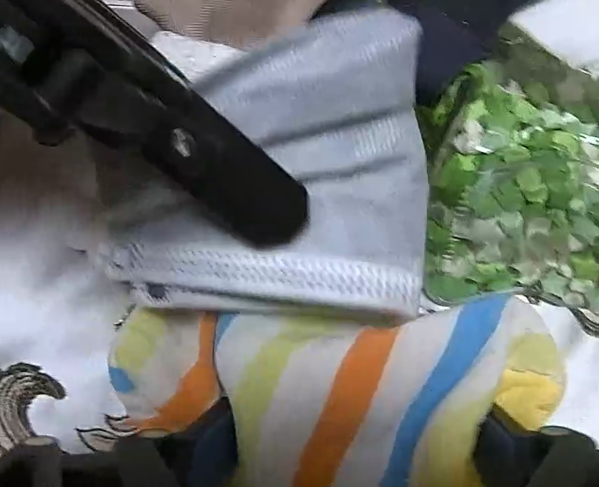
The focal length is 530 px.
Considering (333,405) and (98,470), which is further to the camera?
(333,405)

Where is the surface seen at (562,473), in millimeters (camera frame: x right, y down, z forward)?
(42, 37, 71)

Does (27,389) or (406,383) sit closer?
(406,383)

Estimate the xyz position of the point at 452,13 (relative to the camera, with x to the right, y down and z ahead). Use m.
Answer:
(0.058, -0.092, 0.190)

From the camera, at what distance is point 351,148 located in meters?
0.14

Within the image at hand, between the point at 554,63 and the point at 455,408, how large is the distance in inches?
5.37

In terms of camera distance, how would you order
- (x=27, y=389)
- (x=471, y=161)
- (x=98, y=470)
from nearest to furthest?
1. (x=98, y=470)
2. (x=27, y=389)
3. (x=471, y=161)

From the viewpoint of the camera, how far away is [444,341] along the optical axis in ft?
0.38

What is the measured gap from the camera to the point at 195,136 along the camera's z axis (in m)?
0.11

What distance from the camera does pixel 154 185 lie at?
13.4 cm

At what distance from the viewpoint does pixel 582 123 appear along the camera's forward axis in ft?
0.55

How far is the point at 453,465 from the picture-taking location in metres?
0.10

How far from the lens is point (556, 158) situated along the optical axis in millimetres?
166

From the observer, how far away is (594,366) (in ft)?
0.53

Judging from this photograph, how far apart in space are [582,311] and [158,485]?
0.16 m

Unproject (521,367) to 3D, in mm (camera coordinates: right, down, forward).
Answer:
(50, 28, 110)

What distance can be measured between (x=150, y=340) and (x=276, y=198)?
0.173ft

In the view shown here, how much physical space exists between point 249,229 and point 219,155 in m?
0.02

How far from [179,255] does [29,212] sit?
98mm

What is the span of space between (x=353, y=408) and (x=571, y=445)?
0.164 feet

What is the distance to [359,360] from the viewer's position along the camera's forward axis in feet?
0.39

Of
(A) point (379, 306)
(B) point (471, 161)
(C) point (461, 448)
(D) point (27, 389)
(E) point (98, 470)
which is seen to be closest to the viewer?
(E) point (98, 470)

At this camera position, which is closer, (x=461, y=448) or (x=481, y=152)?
(x=461, y=448)
